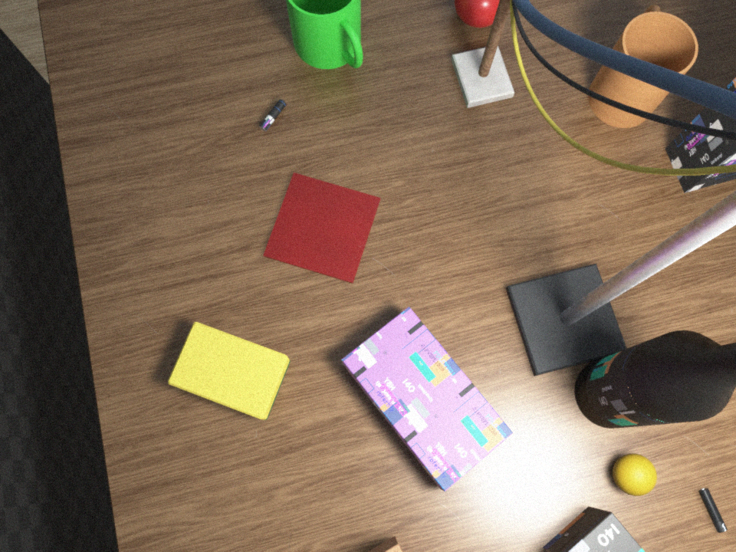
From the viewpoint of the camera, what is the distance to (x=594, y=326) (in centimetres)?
73.3

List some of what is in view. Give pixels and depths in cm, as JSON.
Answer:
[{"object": "box", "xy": [426, 399], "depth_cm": 68.7}, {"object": "mug", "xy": [326, 32], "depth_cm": 75.9}]

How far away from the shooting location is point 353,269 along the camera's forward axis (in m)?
0.761

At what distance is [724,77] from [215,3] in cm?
65.8

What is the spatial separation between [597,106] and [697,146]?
12.6 cm

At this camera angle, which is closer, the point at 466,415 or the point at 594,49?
the point at 594,49

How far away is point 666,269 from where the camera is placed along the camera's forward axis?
2.514 ft

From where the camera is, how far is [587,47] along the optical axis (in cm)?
52.6

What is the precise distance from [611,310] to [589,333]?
1.46 inches

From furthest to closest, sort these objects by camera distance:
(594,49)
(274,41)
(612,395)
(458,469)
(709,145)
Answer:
(274,41)
(709,145)
(458,469)
(612,395)
(594,49)

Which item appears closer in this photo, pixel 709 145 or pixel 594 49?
pixel 594 49

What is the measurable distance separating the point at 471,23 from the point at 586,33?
0.154 meters

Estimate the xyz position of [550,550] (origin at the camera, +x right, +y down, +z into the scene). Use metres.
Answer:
(0.184, 0.276, 0.662)

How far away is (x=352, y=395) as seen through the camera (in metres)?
0.728

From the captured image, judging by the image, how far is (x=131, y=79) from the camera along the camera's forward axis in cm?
82.7

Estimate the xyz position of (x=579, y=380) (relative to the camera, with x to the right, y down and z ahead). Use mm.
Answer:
(231, 114, 717)

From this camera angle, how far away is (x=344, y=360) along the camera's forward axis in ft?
2.286

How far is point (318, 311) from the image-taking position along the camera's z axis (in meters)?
0.752
